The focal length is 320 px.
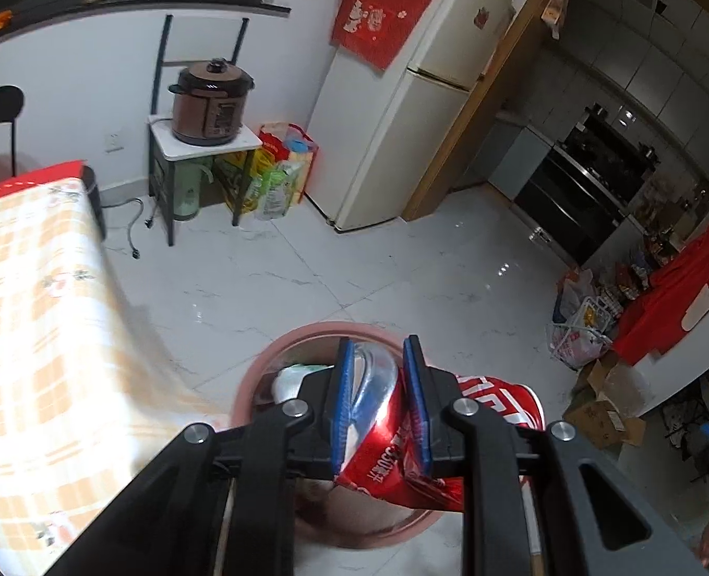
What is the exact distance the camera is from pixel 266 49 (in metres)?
1.112

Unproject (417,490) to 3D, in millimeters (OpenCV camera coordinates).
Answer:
(22, 76, 100)

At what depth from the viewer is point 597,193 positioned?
2097 millimetres

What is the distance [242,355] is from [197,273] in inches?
15.36

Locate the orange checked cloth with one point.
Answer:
(28, 299)

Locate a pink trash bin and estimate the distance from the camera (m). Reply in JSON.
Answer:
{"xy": [295, 346], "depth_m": 0.348}

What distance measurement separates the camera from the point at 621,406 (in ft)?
3.941

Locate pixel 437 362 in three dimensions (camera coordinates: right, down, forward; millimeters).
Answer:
(352, 320, 1316)

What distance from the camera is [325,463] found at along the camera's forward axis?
6.9cm

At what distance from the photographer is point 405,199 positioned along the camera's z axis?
1767 millimetres

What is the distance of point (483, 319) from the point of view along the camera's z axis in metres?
1.597

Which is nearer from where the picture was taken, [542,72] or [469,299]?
[469,299]

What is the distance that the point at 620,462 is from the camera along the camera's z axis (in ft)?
4.011

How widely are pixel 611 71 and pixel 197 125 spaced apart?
3.229m

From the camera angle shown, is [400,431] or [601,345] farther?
[601,345]

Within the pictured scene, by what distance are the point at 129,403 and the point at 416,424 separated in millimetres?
220

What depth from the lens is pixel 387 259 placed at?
1625 mm

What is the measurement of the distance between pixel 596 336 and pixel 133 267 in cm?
229.4

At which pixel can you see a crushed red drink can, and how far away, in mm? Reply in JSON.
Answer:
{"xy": [498, 398], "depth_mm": 113}

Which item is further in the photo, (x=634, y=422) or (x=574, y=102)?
(x=574, y=102)
